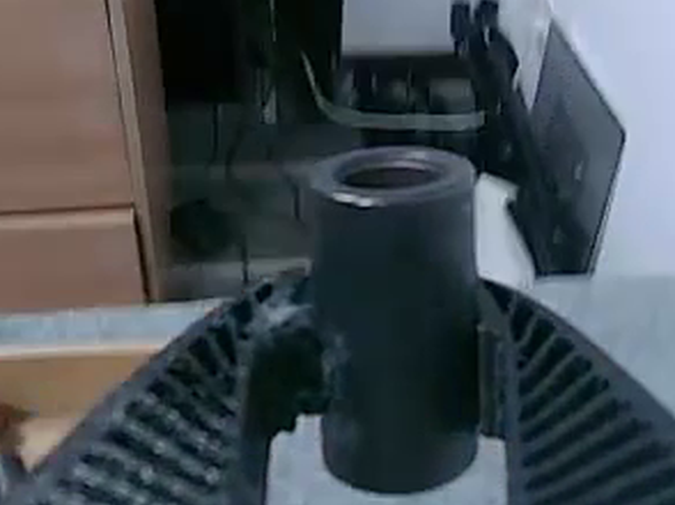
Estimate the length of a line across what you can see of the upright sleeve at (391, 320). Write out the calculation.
Real span: about 1.8 cm
Edge pixels: (317, 320), (476, 320)
Span in pixels = 476 - 317 = 159 px
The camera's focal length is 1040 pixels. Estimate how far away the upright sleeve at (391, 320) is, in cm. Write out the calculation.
Distance from the camera = focal length * real span / span in pixels = 1040 * 1.8 / 159 = 11.8 cm
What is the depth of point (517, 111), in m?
1.426
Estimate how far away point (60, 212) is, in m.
1.248
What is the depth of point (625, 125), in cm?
113.3
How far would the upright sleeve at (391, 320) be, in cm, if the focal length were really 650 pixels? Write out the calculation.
Distance from the camera = focal length * real span / span in pixels = 650 * 1.8 / 159 = 7.4 cm
